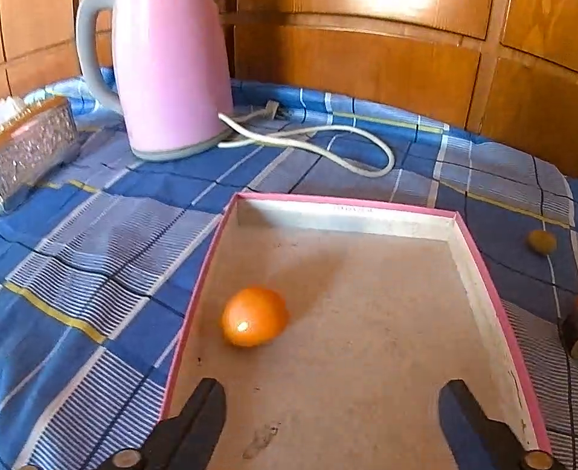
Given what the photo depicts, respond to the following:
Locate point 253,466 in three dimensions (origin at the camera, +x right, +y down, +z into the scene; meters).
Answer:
(-0.020, 0.114, 0.158)

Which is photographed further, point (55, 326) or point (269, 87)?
point (269, 87)

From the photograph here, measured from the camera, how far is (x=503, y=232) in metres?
0.329

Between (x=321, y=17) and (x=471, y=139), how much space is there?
283mm

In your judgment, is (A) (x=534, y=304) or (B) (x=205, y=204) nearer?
(A) (x=534, y=304)

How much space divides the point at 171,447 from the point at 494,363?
204 mm

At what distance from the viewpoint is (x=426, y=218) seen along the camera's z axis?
297mm

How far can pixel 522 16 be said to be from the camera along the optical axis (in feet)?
1.185

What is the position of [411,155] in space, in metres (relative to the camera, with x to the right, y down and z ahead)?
(0.148, -0.101, 0.436)

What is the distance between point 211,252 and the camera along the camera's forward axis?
244 millimetres

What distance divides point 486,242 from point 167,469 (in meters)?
0.328

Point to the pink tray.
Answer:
(485, 280)

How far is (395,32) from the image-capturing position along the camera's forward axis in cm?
45.5

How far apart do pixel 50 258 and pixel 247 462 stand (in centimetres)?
26.6

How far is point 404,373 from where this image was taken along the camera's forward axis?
203 millimetres

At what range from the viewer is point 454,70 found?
0.451 m

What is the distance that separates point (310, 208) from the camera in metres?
0.303

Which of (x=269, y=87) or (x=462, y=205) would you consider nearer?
(x=462, y=205)
